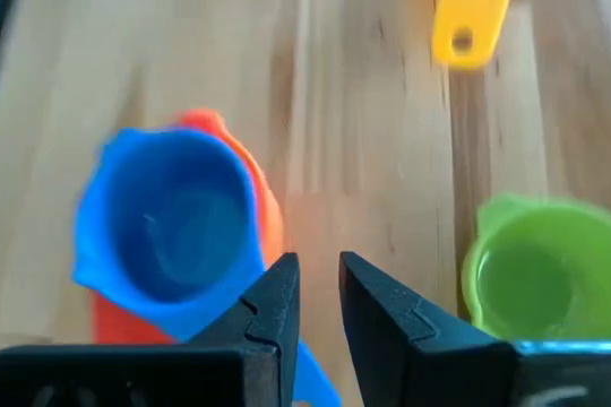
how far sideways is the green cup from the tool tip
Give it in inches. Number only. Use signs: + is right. 4.3
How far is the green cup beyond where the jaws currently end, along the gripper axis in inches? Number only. 1.8
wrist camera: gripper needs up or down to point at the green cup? down
